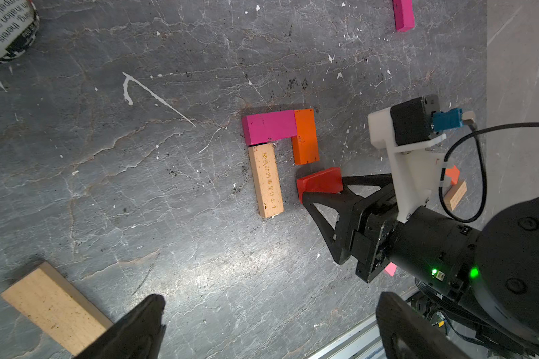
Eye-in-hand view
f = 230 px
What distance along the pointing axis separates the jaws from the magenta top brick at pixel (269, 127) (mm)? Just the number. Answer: 181
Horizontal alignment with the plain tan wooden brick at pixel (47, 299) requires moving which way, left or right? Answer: left
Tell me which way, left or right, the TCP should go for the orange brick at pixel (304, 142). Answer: right
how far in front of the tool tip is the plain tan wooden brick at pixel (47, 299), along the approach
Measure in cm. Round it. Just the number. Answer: 5
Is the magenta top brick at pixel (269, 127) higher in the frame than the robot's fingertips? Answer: Yes.
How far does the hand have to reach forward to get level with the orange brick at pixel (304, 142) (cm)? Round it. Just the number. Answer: 20
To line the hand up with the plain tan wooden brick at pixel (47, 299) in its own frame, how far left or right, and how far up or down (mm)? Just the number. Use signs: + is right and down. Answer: (-162, 56)
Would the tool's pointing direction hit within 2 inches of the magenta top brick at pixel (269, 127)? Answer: Yes.
